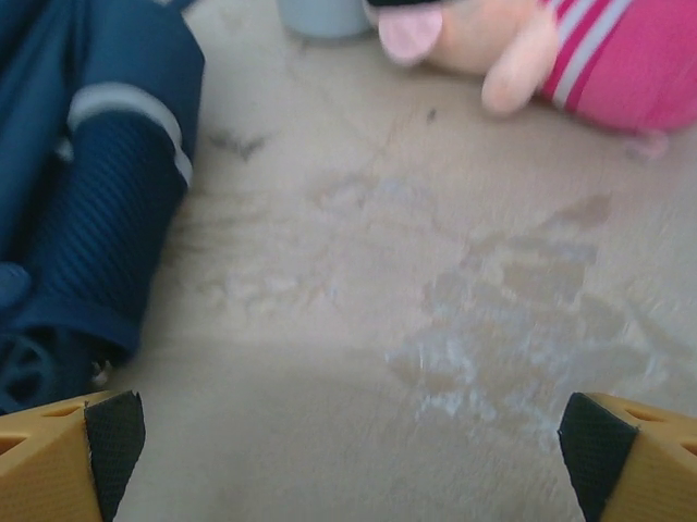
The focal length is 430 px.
the plush toy at [610, 60] left/right of gripper:
right
distance from camera to the plush toy at [610, 60]:
16 centimetres
the cup at [321, 16] left or right of hand:
left
fingertips to the cup at [321, 16] along approach axis:
22 centimetres
